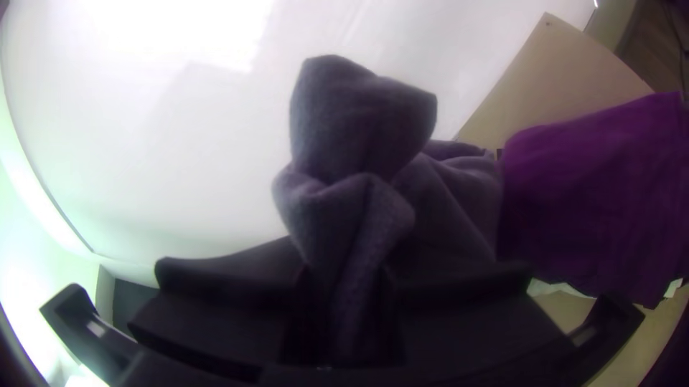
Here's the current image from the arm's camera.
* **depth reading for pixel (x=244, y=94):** 42.0 centimetres
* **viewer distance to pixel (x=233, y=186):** 59.5 centimetres
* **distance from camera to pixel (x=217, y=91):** 40.0 centimetres
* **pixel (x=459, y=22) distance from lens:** 37.3 centimetres
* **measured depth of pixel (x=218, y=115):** 43.9 centimetres
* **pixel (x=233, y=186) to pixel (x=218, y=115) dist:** 22.3 centimetres
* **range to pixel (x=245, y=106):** 43.9 centimetres
